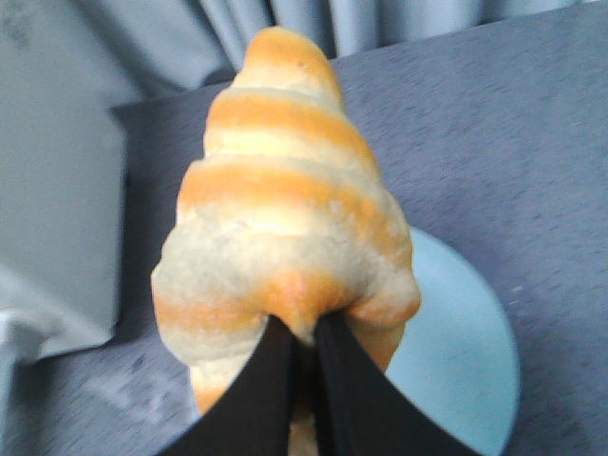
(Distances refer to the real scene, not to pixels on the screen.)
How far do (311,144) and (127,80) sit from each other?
460 mm

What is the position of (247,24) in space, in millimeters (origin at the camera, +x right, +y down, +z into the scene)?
(-60, -193, 466)

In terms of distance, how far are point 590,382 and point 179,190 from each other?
1.156ft

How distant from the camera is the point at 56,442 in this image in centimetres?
31.7

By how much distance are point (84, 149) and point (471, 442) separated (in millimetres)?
313

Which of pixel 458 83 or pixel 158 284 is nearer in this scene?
pixel 158 284

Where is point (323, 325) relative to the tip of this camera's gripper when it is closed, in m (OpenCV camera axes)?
(0.003, -0.008, -0.015)

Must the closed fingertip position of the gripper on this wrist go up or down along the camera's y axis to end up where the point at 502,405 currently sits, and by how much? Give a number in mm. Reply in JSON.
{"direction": "down", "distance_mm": 79}

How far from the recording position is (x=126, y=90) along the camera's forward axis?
0.52 metres

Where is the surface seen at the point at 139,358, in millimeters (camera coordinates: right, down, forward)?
(-123, 103, 343)

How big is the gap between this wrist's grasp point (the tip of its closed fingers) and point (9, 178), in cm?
20.5

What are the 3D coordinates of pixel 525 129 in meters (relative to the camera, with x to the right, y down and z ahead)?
(0.192, -0.078, 0.412)

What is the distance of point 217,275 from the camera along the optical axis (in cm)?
10.6

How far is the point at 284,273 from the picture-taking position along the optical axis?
0.10 meters

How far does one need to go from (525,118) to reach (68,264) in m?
0.38

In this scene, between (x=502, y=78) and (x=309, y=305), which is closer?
(x=309, y=305)

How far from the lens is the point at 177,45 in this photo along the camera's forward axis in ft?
1.64

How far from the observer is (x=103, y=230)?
1.068ft

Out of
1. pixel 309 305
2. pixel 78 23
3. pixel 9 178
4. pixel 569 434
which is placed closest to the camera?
pixel 309 305

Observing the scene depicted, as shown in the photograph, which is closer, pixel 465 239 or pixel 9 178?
pixel 9 178

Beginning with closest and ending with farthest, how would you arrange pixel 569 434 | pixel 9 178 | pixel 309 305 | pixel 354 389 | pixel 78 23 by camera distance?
1. pixel 354 389
2. pixel 309 305
3. pixel 9 178
4. pixel 569 434
5. pixel 78 23

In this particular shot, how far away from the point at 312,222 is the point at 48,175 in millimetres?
230

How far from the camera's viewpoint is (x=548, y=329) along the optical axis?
1.013ft

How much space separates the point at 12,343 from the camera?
0.27 meters

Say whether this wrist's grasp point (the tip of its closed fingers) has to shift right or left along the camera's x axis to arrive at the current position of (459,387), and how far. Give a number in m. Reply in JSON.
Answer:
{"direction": "right", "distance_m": 0.094}

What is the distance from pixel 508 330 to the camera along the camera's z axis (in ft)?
0.96
